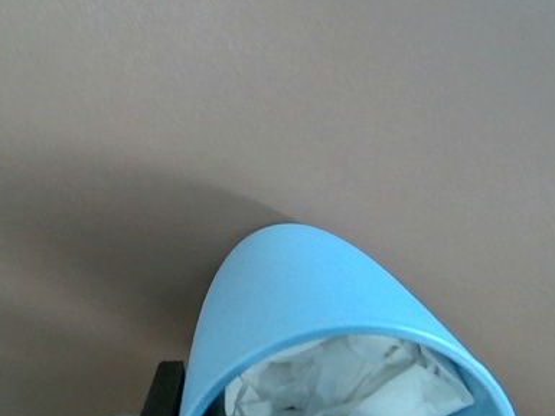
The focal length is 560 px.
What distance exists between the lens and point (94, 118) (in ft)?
0.668

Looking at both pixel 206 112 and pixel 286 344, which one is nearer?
pixel 286 344

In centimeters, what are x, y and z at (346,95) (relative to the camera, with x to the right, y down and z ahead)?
(2.7, -4.4, 22.1)

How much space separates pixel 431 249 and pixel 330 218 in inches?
1.82

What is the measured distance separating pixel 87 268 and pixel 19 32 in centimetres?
9.3

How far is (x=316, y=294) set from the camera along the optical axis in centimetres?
13.8

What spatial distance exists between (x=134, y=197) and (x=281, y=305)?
9.9 cm

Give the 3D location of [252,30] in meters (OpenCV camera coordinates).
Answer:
(-0.009, -0.067, 0.209)

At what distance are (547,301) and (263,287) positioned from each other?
16.0cm

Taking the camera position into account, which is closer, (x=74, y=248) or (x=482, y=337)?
(x=74, y=248)

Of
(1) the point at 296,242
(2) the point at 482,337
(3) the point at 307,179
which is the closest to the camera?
(1) the point at 296,242

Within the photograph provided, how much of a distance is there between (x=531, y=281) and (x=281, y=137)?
0.128 m

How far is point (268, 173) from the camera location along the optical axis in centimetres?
22.1

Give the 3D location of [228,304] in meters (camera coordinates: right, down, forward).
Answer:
(-0.014, 0.027, 0.161)

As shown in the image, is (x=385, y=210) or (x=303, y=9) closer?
(x=303, y=9)

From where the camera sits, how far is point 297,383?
169 millimetres

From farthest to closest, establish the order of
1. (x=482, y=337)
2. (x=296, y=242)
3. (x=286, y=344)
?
(x=482, y=337) > (x=296, y=242) > (x=286, y=344)

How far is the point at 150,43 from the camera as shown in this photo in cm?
20.2

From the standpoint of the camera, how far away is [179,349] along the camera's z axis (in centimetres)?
22.9

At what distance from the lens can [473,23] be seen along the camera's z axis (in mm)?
225

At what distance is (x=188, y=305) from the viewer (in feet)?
0.741

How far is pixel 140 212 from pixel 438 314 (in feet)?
0.439

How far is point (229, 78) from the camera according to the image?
211 mm
